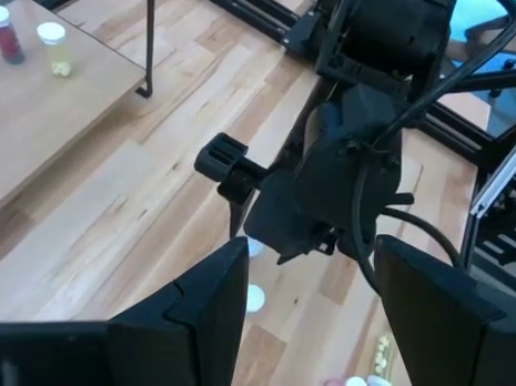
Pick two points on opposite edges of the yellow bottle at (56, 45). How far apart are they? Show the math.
True size ≈ 6.3 cm
Endpoints: (48, 22), (68, 75)
Size in pixels = sqrt((68 - 48)^2 + (75 - 22)^2) = 57 px
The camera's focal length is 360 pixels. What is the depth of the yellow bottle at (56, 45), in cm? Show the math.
Distance from the camera = focal length * true size / size in pixels = 360 * 6.3 / 57 = 39.8 cm
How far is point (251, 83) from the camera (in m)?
0.586
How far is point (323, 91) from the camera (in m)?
0.272
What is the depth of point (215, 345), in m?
0.071
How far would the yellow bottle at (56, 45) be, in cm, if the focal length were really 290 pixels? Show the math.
Distance from the camera = focal length * true size / size in pixels = 290 * 6.3 / 57 = 32.1 cm
